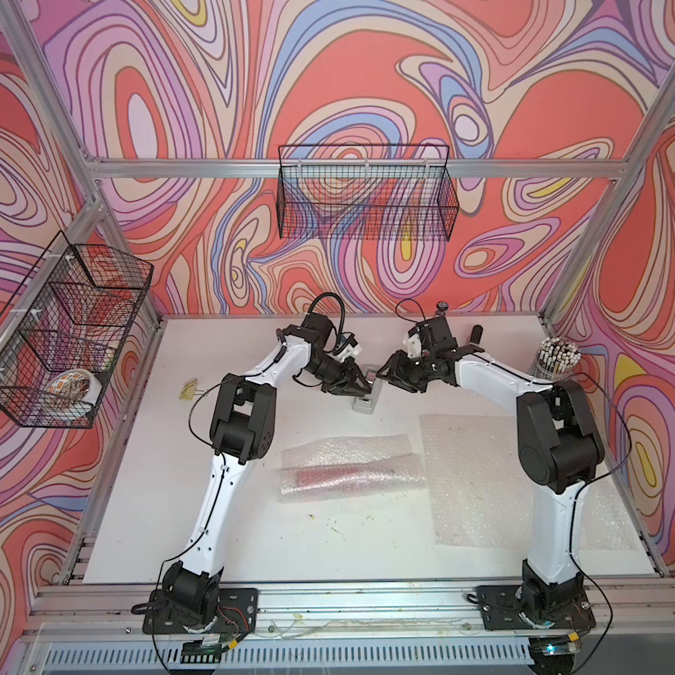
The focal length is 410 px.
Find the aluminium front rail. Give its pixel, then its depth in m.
(431, 631), 0.734 m
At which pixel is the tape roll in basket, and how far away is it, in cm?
(70, 383), 73.6 cm
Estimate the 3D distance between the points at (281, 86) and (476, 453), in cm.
88.3
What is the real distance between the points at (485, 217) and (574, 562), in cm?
77.7
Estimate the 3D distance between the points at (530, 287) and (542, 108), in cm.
49.1
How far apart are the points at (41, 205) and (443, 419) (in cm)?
96.5
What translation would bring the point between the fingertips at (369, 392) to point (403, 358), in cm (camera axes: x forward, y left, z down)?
-8.7, -6.6, -8.2
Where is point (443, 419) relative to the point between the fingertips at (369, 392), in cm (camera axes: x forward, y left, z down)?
0.5, -17.9, 6.7
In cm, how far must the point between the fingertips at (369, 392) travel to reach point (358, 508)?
26.7
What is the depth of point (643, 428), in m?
0.885
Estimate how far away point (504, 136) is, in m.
0.890
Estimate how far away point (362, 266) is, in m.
1.145
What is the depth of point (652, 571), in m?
0.795
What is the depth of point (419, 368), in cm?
87.0
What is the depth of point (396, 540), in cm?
83.3
